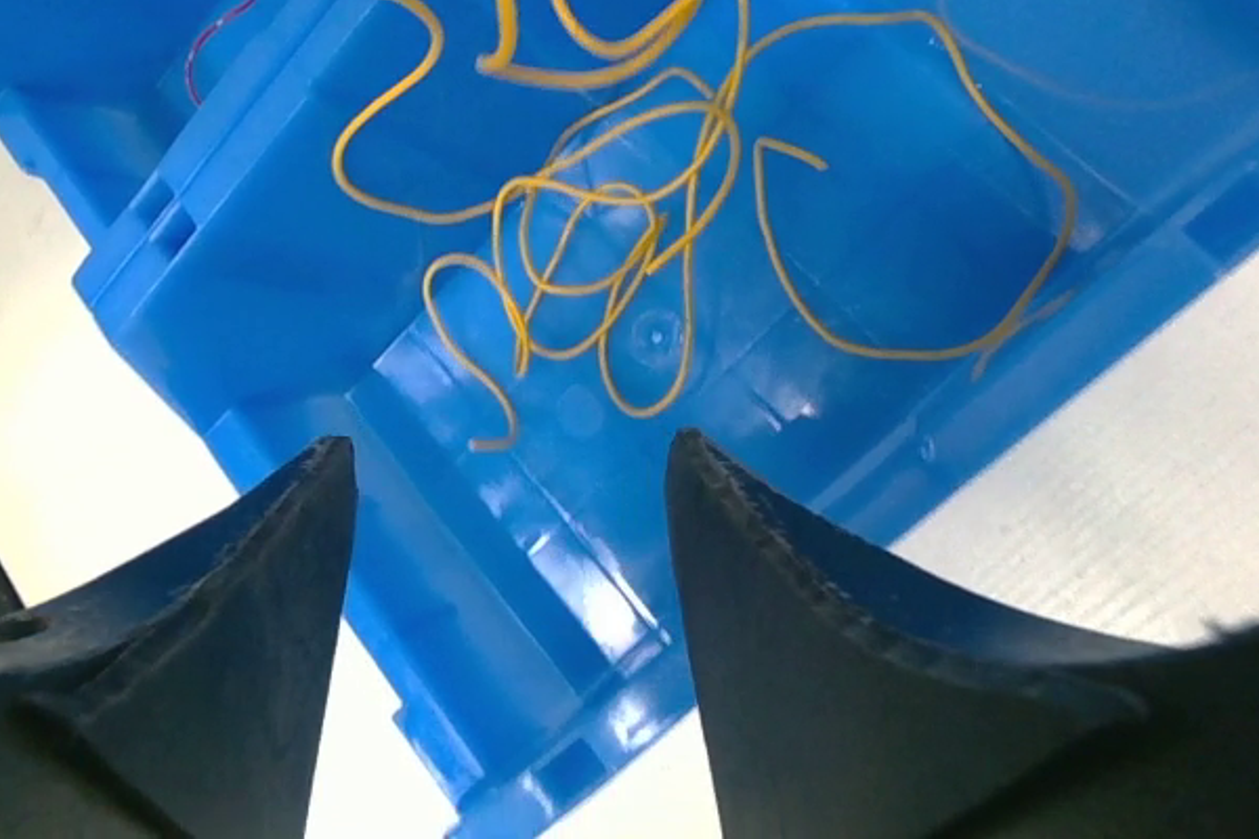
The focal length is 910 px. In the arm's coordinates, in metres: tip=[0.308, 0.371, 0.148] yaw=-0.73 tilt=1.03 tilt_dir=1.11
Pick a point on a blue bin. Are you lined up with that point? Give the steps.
Blue bin: pixel (1174, 11)
Going straight down, the gripper lands at: (693, 440)
Gap right in the image ≈ 0.102 m
Gap up in the image ≈ 0.070 m
Image right, in the arm's axes = (cos(yaw), sin(yaw)) = (cos(-0.73), sin(-0.73)) = (0.745, -0.667)
Image up, in the arm's axes = (-sin(yaw), cos(yaw)) = (0.667, 0.745)
Move = gap right × image right + gap up × image up = 0.102 × (0.745, -0.667) + 0.070 × (0.667, 0.745) = (0.123, -0.016) m
New position = tip + move = (0.308, 0.371) + (0.123, -0.016) = (0.431, 0.355) m
Distance to move = √(0.123² + (-0.016)²) = 0.124 m
Lined up (within 0.02 m)? 0.124 ≥ 0.02, so no
